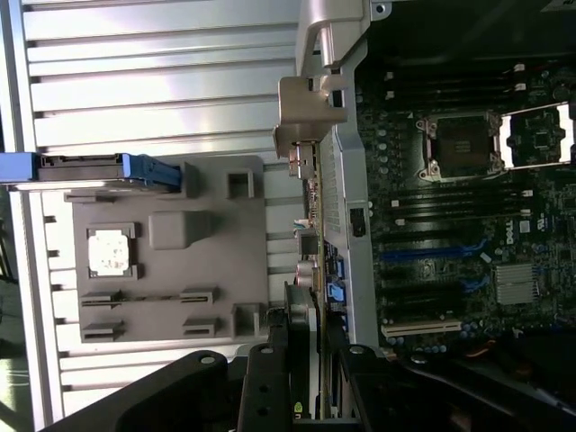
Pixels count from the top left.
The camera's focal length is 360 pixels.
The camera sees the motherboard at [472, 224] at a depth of 0.394 metres.
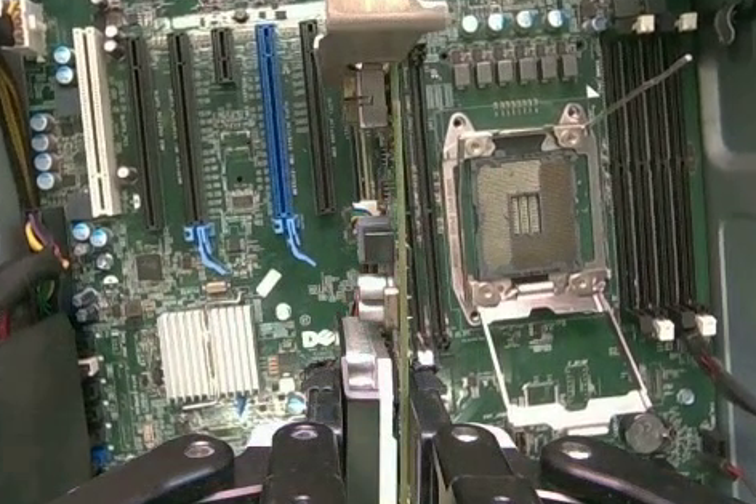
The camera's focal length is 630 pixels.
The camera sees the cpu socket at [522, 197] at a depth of 0.303 metres.
